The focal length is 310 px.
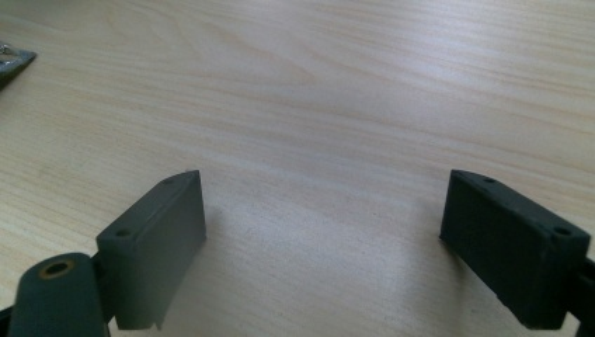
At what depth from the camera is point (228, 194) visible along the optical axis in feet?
0.378

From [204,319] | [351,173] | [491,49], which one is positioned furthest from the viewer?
[491,49]

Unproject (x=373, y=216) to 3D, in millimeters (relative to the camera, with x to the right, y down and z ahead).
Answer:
(28, 18, 112)

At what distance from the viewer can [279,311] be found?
0.097 metres

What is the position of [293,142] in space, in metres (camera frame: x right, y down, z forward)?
(-0.001, -0.010, 0.123)

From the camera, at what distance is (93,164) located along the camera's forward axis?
0.388 feet

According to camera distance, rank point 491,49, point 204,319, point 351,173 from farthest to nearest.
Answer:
1. point 491,49
2. point 351,173
3. point 204,319

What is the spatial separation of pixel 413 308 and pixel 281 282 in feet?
0.142

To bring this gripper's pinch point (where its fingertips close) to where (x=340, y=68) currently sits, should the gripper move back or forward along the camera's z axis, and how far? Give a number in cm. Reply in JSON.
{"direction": "forward", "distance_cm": 3.3}

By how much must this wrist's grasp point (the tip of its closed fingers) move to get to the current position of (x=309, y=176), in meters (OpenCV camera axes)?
(-0.004, -0.003, 0.007)

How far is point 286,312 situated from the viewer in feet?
0.318

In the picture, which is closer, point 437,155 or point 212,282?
point 212,282

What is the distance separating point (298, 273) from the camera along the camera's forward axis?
10.2 centimetres

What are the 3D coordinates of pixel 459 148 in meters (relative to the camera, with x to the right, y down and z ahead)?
(0.067, -0.008, 0.126)

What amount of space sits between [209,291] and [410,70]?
129 mm

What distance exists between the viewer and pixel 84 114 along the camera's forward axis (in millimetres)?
132

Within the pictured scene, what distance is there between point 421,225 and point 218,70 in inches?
4.29

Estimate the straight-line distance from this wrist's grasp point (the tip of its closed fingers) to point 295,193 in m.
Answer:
0.010

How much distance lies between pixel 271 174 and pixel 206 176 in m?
0.025

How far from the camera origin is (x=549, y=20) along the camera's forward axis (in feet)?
0.538

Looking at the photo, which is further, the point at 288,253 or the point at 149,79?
the point at 149,79

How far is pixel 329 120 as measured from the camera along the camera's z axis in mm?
128

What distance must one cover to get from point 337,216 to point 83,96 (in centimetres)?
12.4

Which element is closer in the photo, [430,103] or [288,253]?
[288,253]

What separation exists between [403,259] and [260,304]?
51 millimetres

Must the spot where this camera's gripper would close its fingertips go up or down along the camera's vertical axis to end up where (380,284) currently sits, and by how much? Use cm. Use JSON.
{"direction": "down", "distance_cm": 3.2}

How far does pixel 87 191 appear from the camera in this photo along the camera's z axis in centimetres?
11.3
